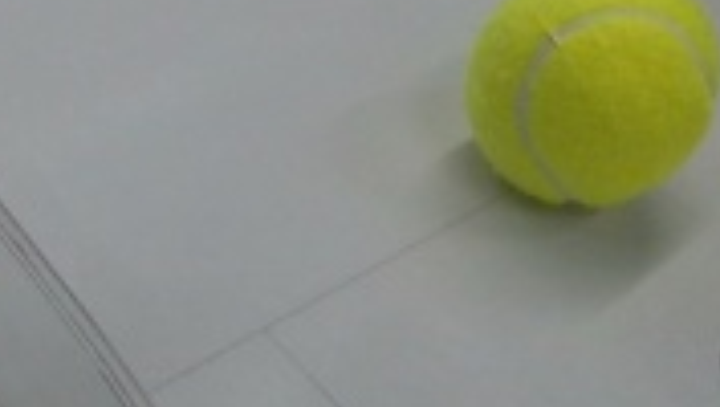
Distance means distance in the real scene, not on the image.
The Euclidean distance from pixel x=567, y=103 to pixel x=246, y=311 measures 0.09 meters.
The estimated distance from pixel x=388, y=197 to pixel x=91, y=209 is 0.08 meters.
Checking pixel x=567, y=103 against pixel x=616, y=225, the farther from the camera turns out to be pixel x=616, y=225.
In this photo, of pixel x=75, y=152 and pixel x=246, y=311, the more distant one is pixel x=75, y=152.
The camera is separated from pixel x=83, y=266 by 0.22 meters.
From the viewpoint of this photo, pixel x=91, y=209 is 0.23 meters away.
